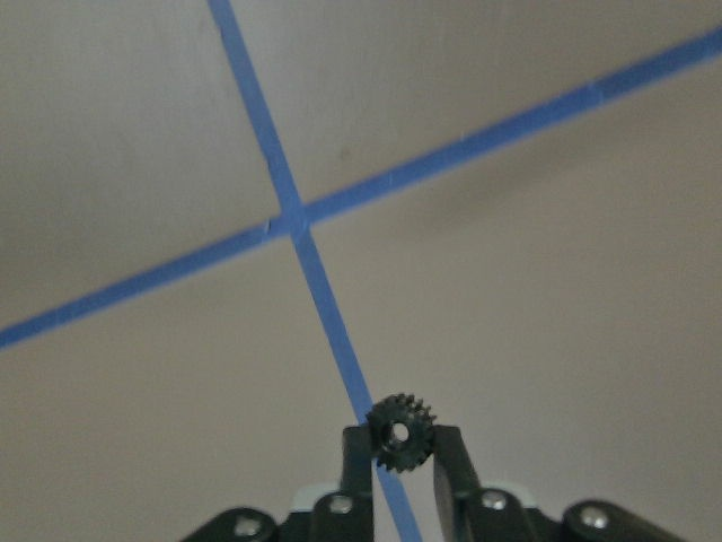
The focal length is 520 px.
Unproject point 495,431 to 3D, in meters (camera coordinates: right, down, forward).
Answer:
(0.056, 0.072, 0.230)

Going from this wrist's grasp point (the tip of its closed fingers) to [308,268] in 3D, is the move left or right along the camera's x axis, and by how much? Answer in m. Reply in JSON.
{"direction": "left", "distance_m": 0.038}

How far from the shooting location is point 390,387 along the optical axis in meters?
0.238

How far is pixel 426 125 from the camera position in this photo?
223 mm

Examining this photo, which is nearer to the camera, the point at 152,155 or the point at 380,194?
the point at 380,194

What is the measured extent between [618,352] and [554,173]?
79 millimetres

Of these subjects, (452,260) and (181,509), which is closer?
(452,260)

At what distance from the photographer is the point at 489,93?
0.711 feet

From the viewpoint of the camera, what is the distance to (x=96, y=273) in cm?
26.5

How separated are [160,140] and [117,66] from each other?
4.2cm

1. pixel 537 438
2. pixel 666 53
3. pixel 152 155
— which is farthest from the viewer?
pixel 152 155

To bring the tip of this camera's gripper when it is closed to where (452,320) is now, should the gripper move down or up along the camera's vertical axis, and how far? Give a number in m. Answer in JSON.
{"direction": "up", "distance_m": 0.037}

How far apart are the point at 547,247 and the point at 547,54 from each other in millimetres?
78

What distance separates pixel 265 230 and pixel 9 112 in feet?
0.501

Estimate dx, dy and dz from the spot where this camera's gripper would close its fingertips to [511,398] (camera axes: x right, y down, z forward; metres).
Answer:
(0.052, -0.003, 0.067)

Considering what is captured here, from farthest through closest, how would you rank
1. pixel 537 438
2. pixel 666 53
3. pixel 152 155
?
1. pixel 152 155
2. pixel 537 438
3. pixel 666 53

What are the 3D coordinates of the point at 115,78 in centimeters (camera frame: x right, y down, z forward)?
(-12.2, -9.2, 25.2)

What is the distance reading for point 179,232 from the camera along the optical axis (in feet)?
0.829

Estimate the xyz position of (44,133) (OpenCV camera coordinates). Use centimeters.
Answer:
(-16.4, -6.8, 26.4)

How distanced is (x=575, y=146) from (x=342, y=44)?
0.355ft

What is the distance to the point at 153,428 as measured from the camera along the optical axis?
0.267 meters

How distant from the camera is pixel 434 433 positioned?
15.4 cm

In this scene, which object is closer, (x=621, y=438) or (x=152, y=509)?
(x=621, y=438)

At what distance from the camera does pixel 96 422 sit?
0.898 ft

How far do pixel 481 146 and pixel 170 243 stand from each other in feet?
0.502

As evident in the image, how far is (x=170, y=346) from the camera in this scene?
26.0 centimetres

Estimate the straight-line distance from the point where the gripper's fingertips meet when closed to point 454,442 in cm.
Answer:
2.2
